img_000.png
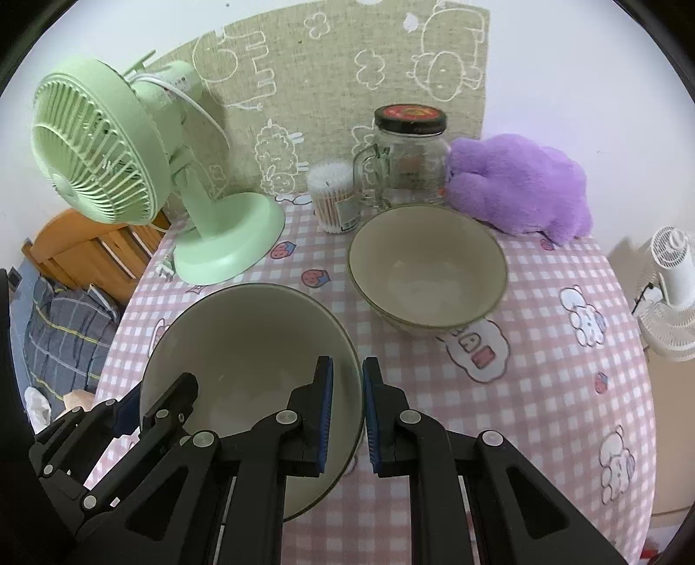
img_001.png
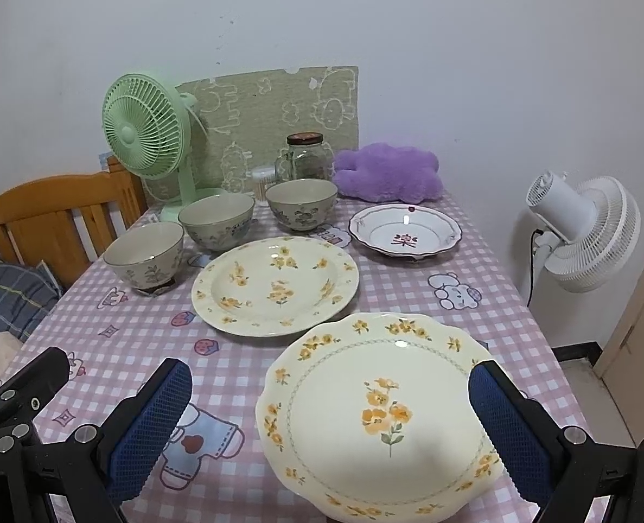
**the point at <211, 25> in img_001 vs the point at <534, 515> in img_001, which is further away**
The point at <211, 25> in img_001.

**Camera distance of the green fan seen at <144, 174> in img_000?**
About 0.142 metres.

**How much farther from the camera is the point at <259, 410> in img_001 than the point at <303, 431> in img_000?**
0.165 metres.

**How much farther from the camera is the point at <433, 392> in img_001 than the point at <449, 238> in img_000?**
0.052 metres.

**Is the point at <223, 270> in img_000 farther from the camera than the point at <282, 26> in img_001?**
Nope.

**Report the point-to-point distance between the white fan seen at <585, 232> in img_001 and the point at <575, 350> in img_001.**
About 0.831 metres.

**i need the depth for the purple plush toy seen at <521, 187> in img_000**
About 0.242 metres.

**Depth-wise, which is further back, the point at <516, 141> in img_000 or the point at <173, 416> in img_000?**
The point at <516, 141> in img_000.

